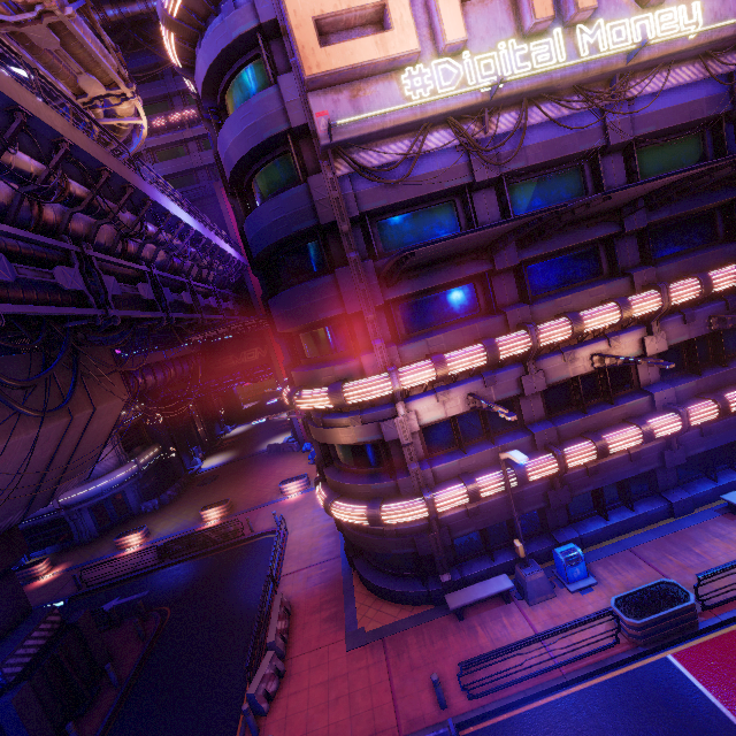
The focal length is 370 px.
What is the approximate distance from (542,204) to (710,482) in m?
13.5

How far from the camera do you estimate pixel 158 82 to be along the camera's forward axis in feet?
126

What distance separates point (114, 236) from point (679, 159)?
2269 centimetres

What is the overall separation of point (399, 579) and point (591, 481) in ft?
28.3

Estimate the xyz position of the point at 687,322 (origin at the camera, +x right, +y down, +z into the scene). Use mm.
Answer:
(12120, -1725, 13977)

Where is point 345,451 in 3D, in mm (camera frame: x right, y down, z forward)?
(-921, 3425, 15117)

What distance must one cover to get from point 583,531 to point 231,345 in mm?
32937

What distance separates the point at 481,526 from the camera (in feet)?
46.6

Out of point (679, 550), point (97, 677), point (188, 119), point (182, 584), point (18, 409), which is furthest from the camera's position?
point (188, 119)

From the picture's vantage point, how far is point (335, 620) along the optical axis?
1498 centimetres

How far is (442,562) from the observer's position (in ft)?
46.3

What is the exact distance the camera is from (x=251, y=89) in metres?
12.4

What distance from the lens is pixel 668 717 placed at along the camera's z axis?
9242 millimetres

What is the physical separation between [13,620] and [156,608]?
265 inches

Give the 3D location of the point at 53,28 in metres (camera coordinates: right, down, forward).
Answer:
(-11.14, -12.03, 13.03)

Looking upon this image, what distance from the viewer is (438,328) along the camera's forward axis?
13.6 meters

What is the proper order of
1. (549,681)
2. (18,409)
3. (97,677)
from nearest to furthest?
(18,409), (549,681), (97,677)

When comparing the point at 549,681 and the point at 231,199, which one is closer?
the point at 549,681

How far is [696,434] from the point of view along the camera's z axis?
14750mm

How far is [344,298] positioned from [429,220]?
14.2ft

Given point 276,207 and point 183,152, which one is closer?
point 276,207

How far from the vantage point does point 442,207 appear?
1323 centimetres

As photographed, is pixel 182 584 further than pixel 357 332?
Yes
